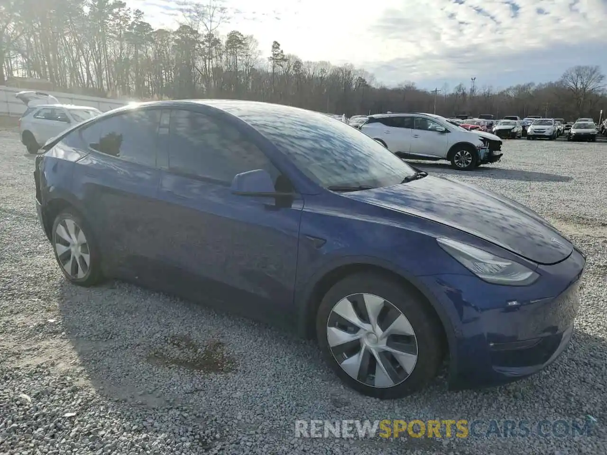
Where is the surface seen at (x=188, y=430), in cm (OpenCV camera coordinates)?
(-58, 101, 225)

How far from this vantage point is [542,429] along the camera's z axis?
7.65 feet

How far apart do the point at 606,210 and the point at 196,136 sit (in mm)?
7260

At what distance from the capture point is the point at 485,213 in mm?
2812

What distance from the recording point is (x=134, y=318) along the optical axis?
3.43 metres

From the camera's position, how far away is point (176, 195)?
314 cm

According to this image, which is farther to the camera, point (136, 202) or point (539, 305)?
point (136, 202)

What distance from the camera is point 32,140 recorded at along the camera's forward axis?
47.2 feet

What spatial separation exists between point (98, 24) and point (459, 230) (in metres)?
64.7

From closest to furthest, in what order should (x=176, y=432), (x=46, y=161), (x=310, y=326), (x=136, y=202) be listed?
(x=176, y=432), (x=310, y=326), (x=136, y=202), (x=46, y=161)

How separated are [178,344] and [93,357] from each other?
53 cm

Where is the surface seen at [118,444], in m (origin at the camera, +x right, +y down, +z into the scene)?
(-0.88, 1.03, 2.14)

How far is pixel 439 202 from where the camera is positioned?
283 centimetres

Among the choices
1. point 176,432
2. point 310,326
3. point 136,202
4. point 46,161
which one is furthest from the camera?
point 46,161

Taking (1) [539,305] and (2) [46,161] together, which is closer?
(1) [539,305]

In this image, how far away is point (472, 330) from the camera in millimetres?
2193

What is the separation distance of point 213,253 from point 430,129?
12.2 m

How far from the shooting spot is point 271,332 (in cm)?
328

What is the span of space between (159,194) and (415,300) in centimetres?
195

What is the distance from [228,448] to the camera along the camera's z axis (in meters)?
2.14

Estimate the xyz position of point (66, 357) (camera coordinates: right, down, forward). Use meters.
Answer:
(-1.52, 0.83, 2.88)

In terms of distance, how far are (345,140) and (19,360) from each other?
106 inches

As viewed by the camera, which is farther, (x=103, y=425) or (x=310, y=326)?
(x=310, y=326)
